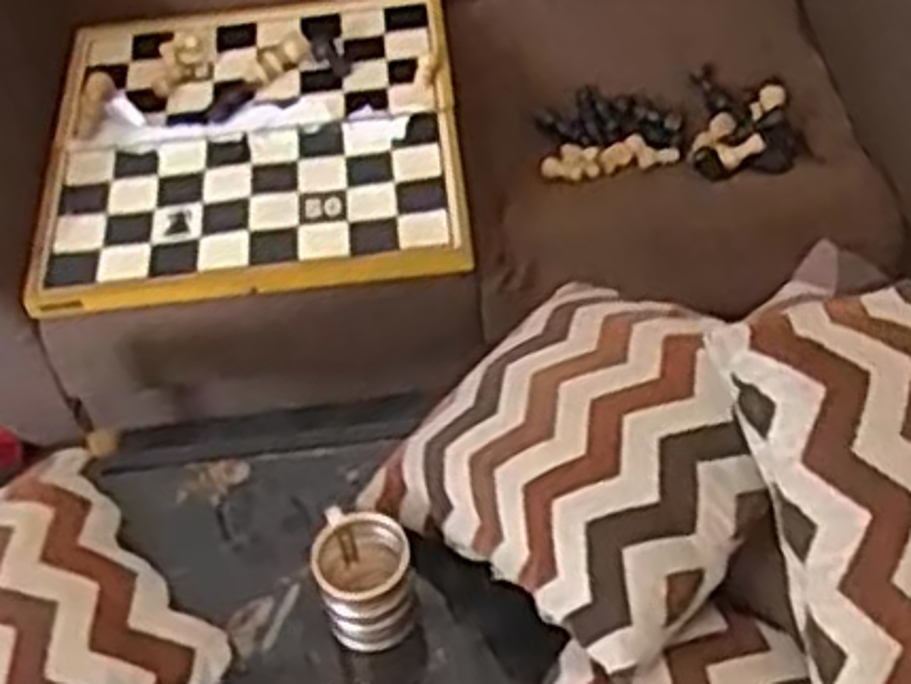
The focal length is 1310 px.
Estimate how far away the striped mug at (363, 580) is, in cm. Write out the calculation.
Endpoints: (363, 512), (363, 654)
Actual size ~ 11.5 cm
Apparent size = 654 - 512 = 142 px
Distance = focal length * actual size / apparent size = 1310 * 11.5 / 142 = 106.1 cm
